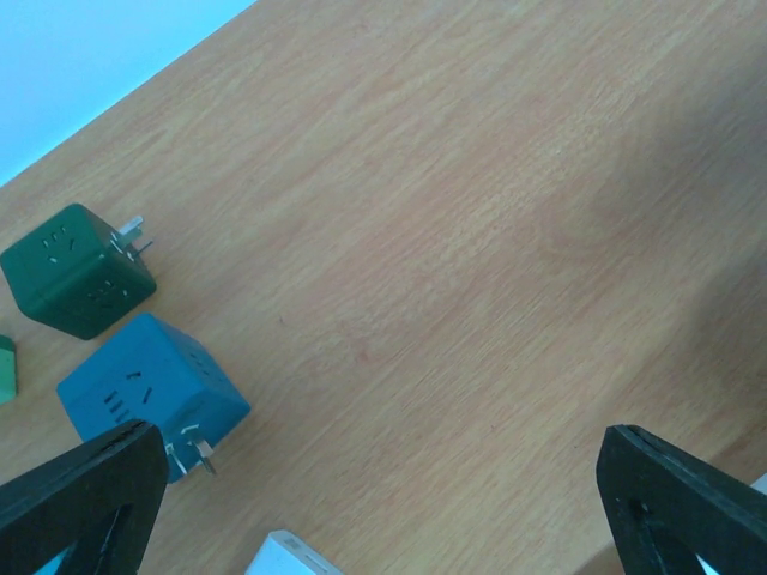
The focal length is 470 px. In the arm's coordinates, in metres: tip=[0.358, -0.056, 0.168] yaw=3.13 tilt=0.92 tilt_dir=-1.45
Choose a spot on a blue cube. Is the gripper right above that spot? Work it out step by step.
Blue cube: at (150, 391)
Going straight down, the gripper lands at: (438, 487)
Gap right in the picture ~ -0.130 m
Gap up in the picture ~ 0.038 m
Picture right, in the arm's axes = (cos(yaw), sin(yaw)) = (cos(3.13), sin(3.13)) = (-1.000, 0.012)
Picture up, in the arm's axes = (-sin(yaw), cos(yaw)) = (-0.012, -1.000)
Move = gap right * picture right + gap up * picture up = -0.130 * (-1.000, 0.012) + 0.038 * (-0.012, -1.000) = (0.130, -0.040) m
Target = tip + move = (0.358, -0.056) + (0.130, -0.040) = (0.488, -0.096) m
Length of the move = sqrt(0.130**2 + (-0.040)**2) = 0.136 m
Lined up (within 0.02 m)? 0.136 >= 0.02, so no
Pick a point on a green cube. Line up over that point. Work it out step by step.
Green cube: at (78, 271)
Going straight down, the gripper lands at: (438, 487)
Gap right in the picture ~ -0.196 m
Gap up in the picture ~ 0.110 m
Picture right, in the arm's axes = (cos(yaw), sin(yaw)) = (cos(3.13), sin(3.13)) = (-1.000, 0.012)
Picture up, in the arm's axes = (-sin(yaw), cos(yaw)) = (-0.012, -1.000)
Move = gap right * picture right + gap up * picture up = -0.196 * (-1.000, 0.012) + 0.110 * (-0.012, -1.000) = (0.195, -0.112) m
Target = tip + move = (0.358, -0.056) + (0.195, -0.112) = (0.553, -0.168) m
Length of the move = sqrt(0.195**2 + (-0.112)**2) = 0.225 m
Lined up to begin with (within 0.02 m)? 0.225 >= 0.02, so no
